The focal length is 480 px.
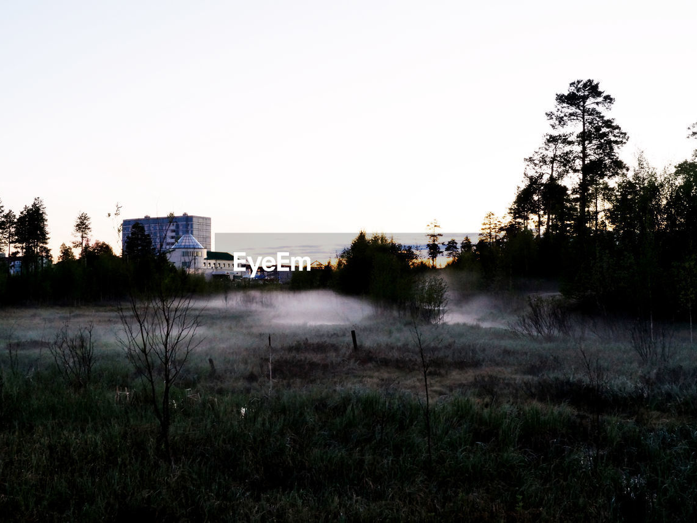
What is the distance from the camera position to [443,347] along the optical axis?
18209mm

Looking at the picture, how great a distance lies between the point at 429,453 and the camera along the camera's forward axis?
6.41 metres

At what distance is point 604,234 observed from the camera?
3091 centimetres

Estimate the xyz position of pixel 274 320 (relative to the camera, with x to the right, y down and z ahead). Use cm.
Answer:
(-568, 450, 3639)

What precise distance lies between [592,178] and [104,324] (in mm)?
36750

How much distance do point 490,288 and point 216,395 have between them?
1629 inches

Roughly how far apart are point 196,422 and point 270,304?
42943mm

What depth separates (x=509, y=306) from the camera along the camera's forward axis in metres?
41.0

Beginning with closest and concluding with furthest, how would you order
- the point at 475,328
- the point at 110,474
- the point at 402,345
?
the point at 110,474
the point at 402,345
the point at 475,328

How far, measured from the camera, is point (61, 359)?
538 inches

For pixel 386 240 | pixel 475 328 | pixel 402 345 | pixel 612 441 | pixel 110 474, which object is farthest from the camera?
pixel 386 240

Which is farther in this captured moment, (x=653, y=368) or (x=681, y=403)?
(x=653, y=368)

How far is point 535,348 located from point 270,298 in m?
38.5

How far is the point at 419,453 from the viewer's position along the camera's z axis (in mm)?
6599

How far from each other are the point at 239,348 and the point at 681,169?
1256 inches

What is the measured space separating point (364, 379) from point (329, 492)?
7.29m

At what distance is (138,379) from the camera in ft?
37.6

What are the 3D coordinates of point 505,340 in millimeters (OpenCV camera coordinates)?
(6683, 3387, 20533)

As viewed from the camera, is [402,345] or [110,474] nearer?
[110,474]

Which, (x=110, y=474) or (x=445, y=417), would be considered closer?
(x=110, y=474)

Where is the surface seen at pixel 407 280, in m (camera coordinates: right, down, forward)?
(4.23, 1.40, 34.41)

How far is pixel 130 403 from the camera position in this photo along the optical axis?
8.63 meters

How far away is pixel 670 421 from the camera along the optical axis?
332 inches
